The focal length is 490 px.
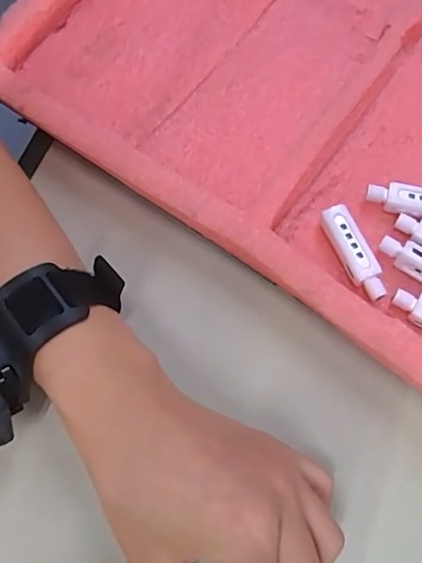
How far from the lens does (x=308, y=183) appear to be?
0.28 metres

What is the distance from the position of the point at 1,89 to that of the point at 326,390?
253 mm

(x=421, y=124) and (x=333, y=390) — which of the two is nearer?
(x=333, y=390)

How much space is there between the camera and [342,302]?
0.25 metres

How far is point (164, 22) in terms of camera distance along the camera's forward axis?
329 millimetres

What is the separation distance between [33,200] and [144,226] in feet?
0.21

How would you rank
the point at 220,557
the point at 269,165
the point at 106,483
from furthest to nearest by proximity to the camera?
1. the point at 269,165
2. the point at 106,483
3. the point at 220,557

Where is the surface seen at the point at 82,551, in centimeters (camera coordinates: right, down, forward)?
(-6.3, 13.4, 24.9)

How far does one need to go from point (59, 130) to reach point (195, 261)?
10.7cm

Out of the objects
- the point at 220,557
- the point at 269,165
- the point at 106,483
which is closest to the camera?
the point at 220,557

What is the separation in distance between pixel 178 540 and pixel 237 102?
245mm

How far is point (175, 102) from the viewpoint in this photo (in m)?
0.31

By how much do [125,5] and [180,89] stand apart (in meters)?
0.08

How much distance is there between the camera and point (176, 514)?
0.19m

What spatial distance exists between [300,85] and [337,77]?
0.02 metres

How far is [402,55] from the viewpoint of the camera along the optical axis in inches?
12.27

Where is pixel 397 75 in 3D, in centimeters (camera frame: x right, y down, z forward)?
(12.2, -13.4, 31.1)

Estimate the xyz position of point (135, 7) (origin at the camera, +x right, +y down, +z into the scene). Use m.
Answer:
(-0.049, -0.182, 0.333)

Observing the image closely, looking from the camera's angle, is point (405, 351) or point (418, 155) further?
point (418, 155)

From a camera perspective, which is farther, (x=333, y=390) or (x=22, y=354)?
(x=333, y=390)

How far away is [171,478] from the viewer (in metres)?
0.20

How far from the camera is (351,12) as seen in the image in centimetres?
32.9

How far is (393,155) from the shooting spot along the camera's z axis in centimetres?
29.2
